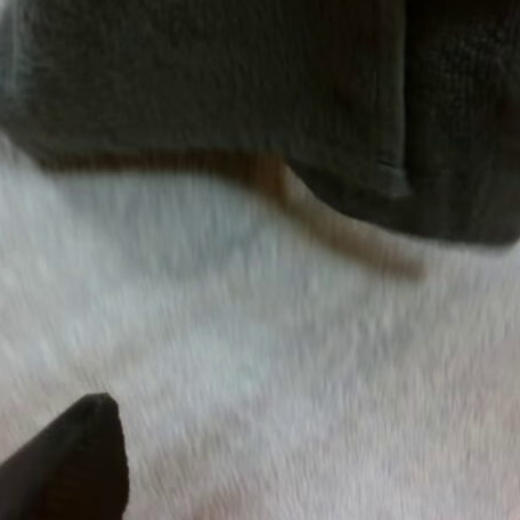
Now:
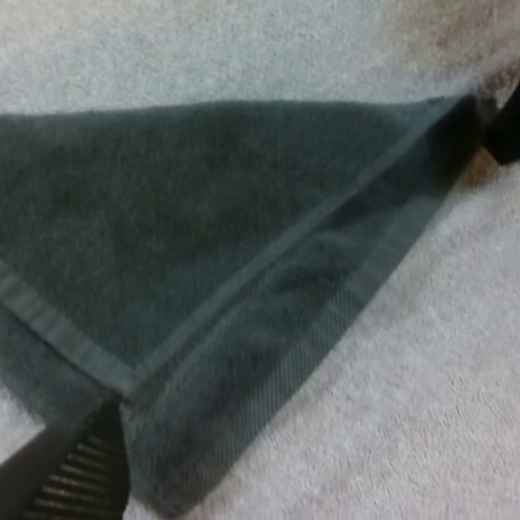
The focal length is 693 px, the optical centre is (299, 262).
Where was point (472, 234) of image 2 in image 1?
hidden
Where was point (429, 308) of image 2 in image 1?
hidden
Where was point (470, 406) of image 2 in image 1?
[498, 336]
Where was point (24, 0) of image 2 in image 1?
out of view
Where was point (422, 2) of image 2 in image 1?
out of view
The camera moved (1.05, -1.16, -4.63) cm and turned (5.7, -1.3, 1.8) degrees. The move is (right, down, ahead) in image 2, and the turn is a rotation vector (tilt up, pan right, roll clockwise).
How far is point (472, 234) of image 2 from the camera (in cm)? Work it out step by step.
Same point in image 1: hidden, so can't triangulate
Depth by eye ≈ 37.5 cm
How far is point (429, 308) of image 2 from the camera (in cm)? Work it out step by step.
Same point in image 1: hidden, so can't triangulate
Depth by eye ≈ 35.4 cm
